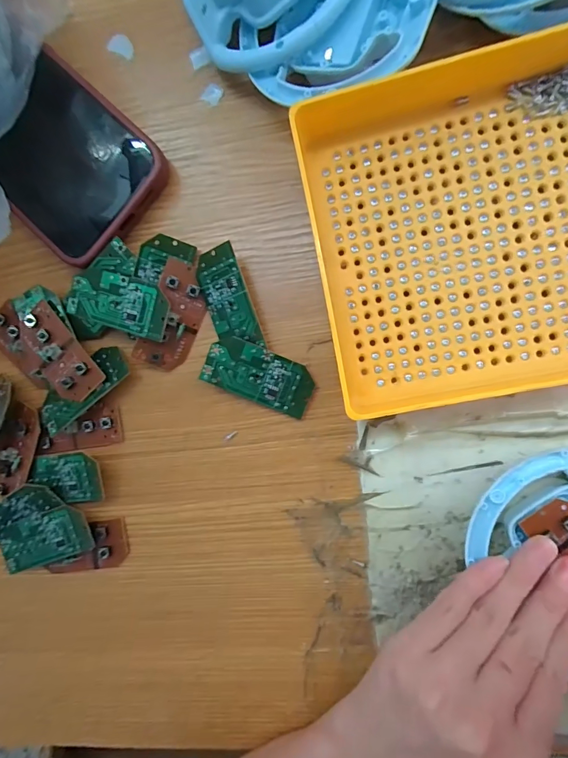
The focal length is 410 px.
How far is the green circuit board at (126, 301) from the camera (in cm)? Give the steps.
Edge pixels: (70, 291), (168, 317)
True span ≈ 5.6 cm
Apparent span = √((168 − 70)² + (317 − 291)²) = 101 px
Depth = focal length × true span / apparent span = 410 × 5.6 / 101 = 22.7 cm
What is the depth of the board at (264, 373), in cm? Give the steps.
Edge pixels: (207, 355), (312, 397)
True span ≈ 6.2 cm
Apparent span = √((312 − 207)² + (397 − 355)²) = 113 px
Depth = focal length × true span / apparent span = 410 × 6.2 / 113 = 22.5 cm
